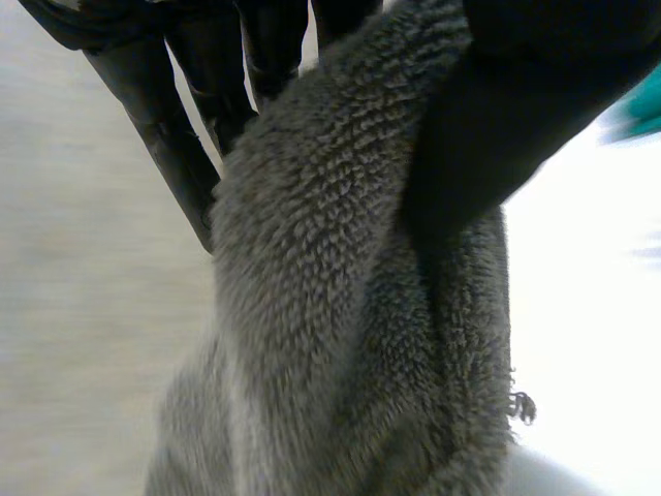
Estimate depth: the point at (196, 295).
62.3 centimeters
If I'm looking through this camera, how far away is the point at (593, 176)?
56.3 centimeters
What distance separates the point at (593, 176) from the point at (178, 290)?
62.4 centimeters
What is the distance between the point at (180, 328) and the point at (5, 166), measured point to point?
32.4 centimeters
How far is it from the point at (17, 74) over to the point at (81, 247)?
25.2 centimeters
what depth is the point at (17, 74) at
55.7 centimeters
Would the point at (81, 247) be more than 40 centimeters from the camera in this shot? Return a boolean.
true
Estimate how far from the lens the point at (180, 328) is.
61.3 centimeters
